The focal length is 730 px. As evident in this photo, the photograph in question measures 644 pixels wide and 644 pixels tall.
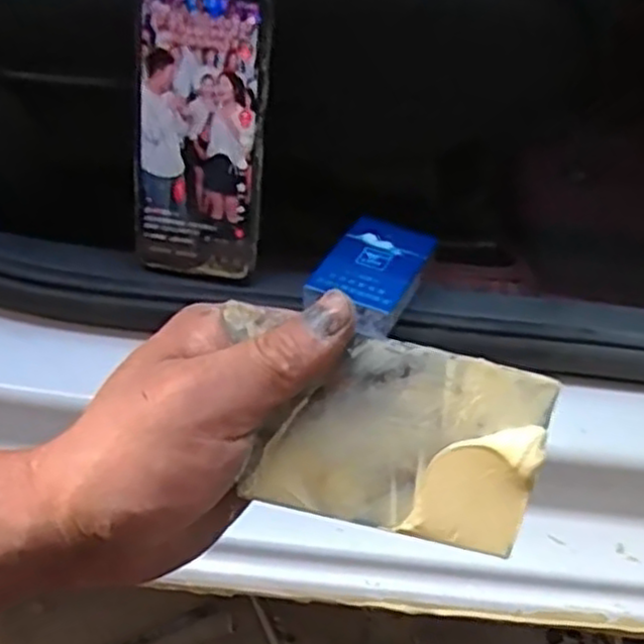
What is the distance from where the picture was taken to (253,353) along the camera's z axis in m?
0.260

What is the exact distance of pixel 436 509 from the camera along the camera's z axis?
282mm

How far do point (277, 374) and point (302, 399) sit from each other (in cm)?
2.8

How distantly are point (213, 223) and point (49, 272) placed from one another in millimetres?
107

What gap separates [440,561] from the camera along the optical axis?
1.427 ft

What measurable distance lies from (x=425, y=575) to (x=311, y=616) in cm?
31.0

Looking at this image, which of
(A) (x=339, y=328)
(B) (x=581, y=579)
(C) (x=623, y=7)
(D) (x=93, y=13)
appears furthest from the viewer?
(C) (x=623, y=7)

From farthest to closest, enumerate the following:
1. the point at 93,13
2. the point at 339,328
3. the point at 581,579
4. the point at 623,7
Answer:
the point at 623,7, the point at 93,13, the point at 581,579, the point at 339,328

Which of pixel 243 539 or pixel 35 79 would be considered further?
pixel 35 79

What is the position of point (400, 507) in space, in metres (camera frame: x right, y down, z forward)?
(0.031, 0.074, 0.283)

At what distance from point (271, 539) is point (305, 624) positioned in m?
0.310

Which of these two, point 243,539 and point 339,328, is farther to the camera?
point 243,539

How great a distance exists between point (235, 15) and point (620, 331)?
11.57 inches

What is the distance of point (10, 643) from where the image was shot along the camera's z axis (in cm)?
69.2

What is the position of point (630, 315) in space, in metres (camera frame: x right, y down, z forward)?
(0.203, -0.003, 0.474)

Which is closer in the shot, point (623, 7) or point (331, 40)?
point (331, 40)

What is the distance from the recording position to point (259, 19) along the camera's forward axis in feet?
1.418

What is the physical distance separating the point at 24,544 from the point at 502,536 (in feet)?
0.585

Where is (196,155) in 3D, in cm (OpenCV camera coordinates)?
(-7.3, -9.6, 46.1)

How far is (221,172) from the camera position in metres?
0.460

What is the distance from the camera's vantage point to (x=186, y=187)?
0.464 metres

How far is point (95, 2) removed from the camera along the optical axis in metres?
0.468

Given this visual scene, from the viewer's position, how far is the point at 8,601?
0.902 ft
